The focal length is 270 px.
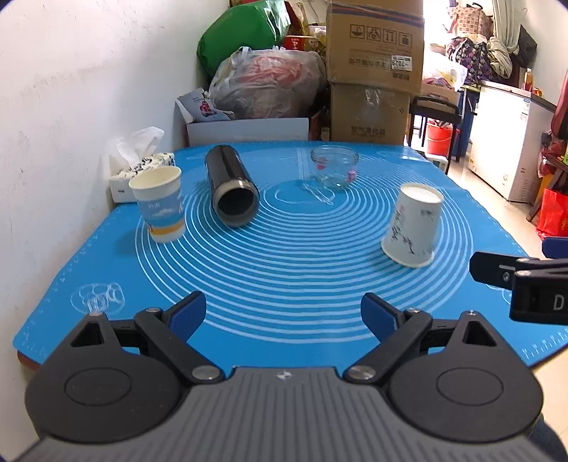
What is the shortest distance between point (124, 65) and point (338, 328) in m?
0.604

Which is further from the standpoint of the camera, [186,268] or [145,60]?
[145,60]

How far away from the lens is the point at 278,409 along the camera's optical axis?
4.7 cm

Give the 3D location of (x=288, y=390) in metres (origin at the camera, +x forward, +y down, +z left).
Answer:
(0.053, 0.036, -0.001)

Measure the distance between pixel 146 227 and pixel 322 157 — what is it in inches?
12.09

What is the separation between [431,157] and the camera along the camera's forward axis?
805 mm

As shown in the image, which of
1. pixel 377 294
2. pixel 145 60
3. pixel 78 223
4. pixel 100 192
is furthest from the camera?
pixel 145 60

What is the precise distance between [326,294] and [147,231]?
27.0 centimetres

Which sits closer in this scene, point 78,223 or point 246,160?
point 78,223

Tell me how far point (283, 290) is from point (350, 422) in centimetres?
21.9

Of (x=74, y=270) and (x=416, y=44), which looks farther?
(x=416, y=44)

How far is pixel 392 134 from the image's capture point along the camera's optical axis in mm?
741

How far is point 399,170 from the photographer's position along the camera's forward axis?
54.3cm

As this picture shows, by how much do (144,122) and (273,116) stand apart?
364mm

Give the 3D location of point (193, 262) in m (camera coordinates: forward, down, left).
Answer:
(0.297, 0.036, 0.107)

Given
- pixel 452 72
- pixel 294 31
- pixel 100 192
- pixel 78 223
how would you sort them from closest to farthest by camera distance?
pixel 78 223 → pixel 100 192 → pixel 452 72 → pixel 294 31

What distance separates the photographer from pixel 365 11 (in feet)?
1.565

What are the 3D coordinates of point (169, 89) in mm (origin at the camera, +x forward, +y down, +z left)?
(617, -404, 325)

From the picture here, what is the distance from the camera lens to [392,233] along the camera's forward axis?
0.289 meters

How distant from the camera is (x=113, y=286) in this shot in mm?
258

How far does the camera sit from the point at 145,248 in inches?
12.62

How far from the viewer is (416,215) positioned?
0.256 m

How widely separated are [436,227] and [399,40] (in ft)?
1.872
